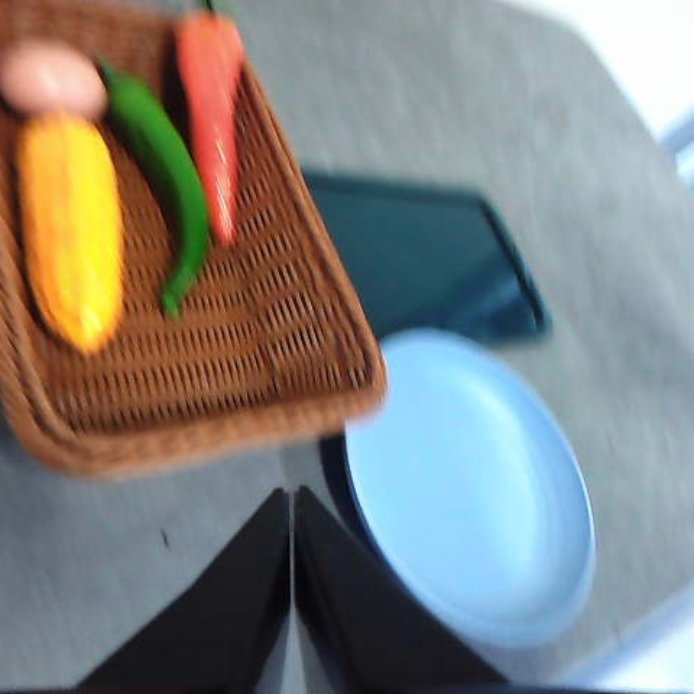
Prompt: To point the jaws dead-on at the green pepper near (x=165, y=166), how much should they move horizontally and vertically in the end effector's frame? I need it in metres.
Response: 0.077 metres to the left / 0.035 metres up

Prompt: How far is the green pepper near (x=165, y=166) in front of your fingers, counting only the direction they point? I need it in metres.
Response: about 0.301 metres

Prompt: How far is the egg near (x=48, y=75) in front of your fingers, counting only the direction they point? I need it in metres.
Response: about 0.291 metres

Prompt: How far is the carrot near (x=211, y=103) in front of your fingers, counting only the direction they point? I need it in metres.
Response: about 0.330 metres

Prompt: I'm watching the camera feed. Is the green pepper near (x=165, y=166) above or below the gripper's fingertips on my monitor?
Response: above

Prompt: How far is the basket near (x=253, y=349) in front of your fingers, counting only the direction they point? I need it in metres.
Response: about 0.263 metres

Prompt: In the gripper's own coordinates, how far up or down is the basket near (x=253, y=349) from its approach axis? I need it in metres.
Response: 0.068 metres down

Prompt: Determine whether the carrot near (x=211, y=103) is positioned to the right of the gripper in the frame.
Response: nope

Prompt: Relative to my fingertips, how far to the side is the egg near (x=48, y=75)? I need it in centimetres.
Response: 13.7 centimetres to the left

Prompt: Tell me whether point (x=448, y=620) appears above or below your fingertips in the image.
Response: below

